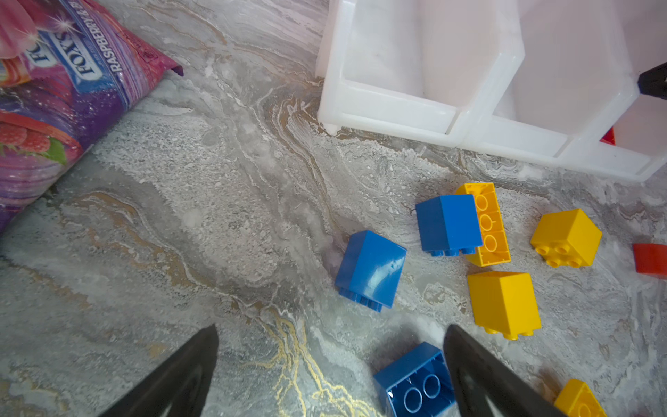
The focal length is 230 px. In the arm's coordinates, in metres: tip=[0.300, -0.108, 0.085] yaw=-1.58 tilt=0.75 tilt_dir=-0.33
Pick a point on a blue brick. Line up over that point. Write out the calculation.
Blue brick: at (370, 269)
Spot straight below the gripper: (301, 306)
Error right in the image ≈ 0.040 m
Error up in the image ≈ 0.024 m
Image right, in the arm's axes = (cos(yaw), sin(yaw)) = (cos(-1.58), sin(-1.58)) = (-0.009, -1.000)
Image up, in the arm's axes = (-sin(yaw), cos(yaw)) = (1.000, -0.009)
Move = error right × image right + error up × image up = 0.040 × (-0.009, -1.000) + 0.024 × (1.000, -0.009) = (0.024, -0.040) m
Target = tip + move = (0.300, -0.108) + (0.024, -0.040) = (0.324, -0.148) m
Distance to move = √(0.024² + (-0.040)²) = 0.047 m
Lined up before moving (within 0.02 m)? 0.047 ≥ 0.02, so no
